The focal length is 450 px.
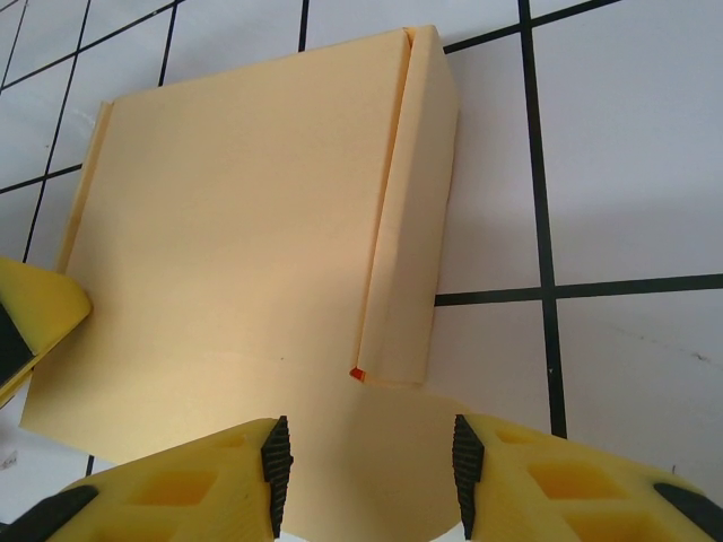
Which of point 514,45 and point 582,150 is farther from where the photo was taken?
point 514,45

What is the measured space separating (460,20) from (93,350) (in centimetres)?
19.0

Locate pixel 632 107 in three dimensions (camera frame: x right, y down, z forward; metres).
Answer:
(0.084, -0.052, 0.137)

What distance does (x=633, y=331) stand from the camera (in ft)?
0.401

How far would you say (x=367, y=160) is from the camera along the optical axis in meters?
0.127

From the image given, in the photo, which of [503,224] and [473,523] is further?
[503,224]

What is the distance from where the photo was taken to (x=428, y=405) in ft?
0.438

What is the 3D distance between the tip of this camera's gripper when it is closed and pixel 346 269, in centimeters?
4.7

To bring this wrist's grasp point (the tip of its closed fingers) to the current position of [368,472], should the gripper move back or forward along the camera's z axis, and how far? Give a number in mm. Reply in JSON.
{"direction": "forward", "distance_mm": 26}

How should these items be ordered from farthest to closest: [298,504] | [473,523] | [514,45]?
[514,45] > [298,504] > [473,523]

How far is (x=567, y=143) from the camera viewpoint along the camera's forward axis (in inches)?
5.64

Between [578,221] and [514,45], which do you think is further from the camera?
[514,45]

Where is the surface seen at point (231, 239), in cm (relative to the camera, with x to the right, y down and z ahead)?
(-4.2, -1.2, 14.6)

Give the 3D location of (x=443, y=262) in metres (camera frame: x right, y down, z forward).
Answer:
(0.028, -0.005, 0.152)

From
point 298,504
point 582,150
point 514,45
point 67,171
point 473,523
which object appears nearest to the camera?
point 473,523

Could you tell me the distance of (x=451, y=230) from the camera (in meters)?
0.154

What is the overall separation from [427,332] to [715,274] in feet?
0.262

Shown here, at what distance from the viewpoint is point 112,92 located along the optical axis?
0.923ft

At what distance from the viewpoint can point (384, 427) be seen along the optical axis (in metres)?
0.121

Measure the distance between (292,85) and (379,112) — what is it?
0.037m

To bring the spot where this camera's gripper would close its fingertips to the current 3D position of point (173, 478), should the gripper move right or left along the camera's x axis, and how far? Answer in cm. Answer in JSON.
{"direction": "left", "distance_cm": 3.2}

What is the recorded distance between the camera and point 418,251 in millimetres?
134

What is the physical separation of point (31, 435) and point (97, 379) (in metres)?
0.111

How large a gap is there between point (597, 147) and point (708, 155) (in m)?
0.029

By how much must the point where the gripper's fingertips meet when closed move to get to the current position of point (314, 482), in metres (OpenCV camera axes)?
(-0.015, 0.021, 0.026)

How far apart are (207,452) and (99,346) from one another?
11.5 centimetres

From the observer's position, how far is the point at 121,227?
0.174 metres
